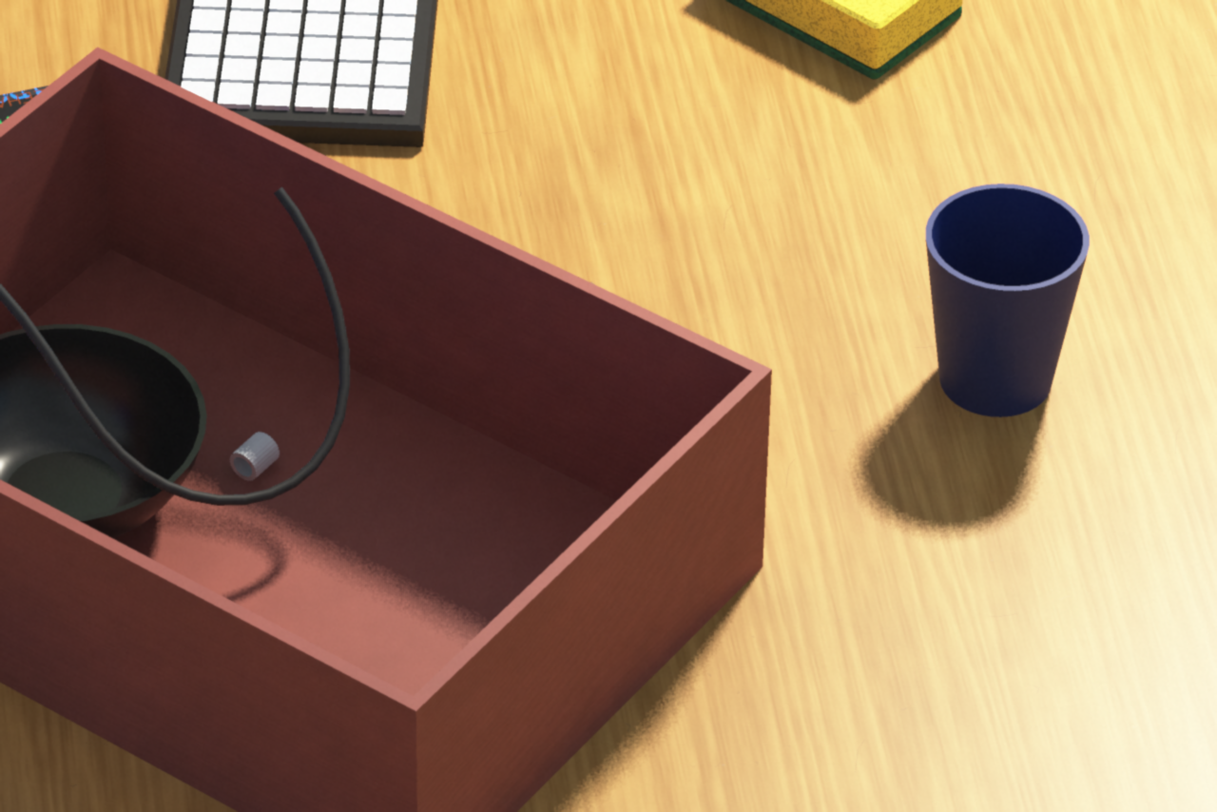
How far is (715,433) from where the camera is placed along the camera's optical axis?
2.431 metres

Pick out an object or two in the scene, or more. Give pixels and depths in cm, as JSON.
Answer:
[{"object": "cup", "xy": [1002, 293], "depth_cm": 254.5}]

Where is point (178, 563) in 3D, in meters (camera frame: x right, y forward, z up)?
(-0.194, 2.525, -0.071)

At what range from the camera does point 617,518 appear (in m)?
2.382

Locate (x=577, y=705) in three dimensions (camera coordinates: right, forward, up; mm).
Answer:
(-13, 2426, -130)

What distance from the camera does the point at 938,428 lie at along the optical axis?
260.4 centimetres

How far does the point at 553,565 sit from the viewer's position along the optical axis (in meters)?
2.360

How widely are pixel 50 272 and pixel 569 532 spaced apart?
0.293 m

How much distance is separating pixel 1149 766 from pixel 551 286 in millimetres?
340

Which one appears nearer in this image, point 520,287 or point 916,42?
point 520,287

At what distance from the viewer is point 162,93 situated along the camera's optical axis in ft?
8.507

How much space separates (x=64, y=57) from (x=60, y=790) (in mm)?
506

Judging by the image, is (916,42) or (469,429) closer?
(469,429)

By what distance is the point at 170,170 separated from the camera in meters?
2.622

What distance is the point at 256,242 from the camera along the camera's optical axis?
2614mm

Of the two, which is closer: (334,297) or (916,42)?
(334,297)

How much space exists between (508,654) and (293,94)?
49.7cm

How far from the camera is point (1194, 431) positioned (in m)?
2.605
